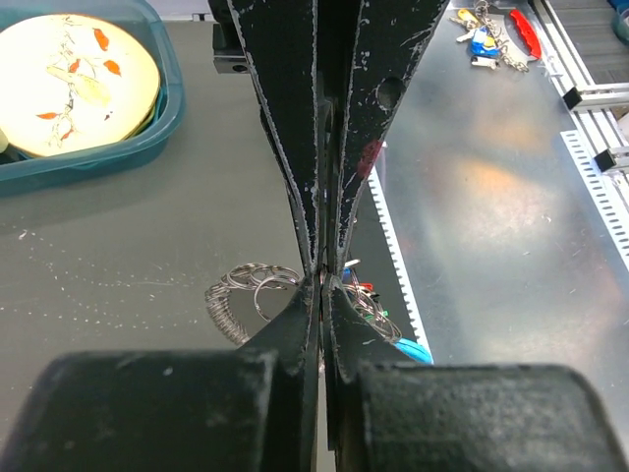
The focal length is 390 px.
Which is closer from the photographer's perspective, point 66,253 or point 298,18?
point 298,18

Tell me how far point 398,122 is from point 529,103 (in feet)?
0.822

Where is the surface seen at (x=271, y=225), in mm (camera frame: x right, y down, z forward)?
(-61, -14, 490)

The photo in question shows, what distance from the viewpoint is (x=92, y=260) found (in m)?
0.437

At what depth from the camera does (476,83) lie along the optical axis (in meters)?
0.643

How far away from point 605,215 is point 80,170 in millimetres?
744

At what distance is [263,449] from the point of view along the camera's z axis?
0.115 ft

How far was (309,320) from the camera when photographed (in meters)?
0.098

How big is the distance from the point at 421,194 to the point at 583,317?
0.274 meters

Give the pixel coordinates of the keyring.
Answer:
[257,285]

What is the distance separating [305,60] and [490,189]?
1.757 ft

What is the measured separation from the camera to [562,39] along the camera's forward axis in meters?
0.720

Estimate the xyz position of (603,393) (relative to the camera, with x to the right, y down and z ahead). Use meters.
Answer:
(0.359, 0.198, 0.480)

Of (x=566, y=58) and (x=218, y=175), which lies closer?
(x=218, y=175)

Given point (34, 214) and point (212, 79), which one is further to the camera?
point (212, 79)

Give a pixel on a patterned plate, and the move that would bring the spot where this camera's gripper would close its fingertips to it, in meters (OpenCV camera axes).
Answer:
(74, 69), offset (-0.309, -0.229, 0.328)

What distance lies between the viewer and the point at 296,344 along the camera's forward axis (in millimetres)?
82

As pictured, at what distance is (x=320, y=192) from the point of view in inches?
4.99

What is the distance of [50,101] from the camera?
1.509 feet
